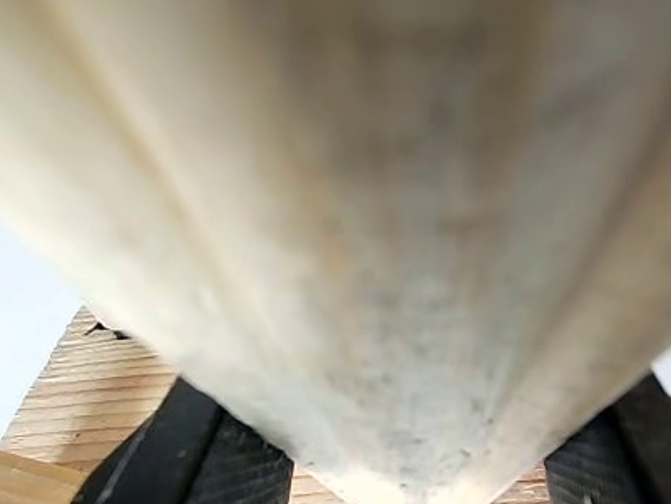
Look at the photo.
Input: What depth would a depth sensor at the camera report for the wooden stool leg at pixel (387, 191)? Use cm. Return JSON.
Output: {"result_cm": 4}
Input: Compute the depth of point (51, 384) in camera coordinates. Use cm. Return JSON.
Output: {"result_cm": 18}
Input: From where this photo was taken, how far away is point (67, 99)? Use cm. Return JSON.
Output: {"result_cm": 4}
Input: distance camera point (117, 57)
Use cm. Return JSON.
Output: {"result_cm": 4}
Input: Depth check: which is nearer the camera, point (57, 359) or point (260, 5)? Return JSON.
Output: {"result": "point (260, 5)"}
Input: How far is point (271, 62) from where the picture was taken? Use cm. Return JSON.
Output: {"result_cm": 4}
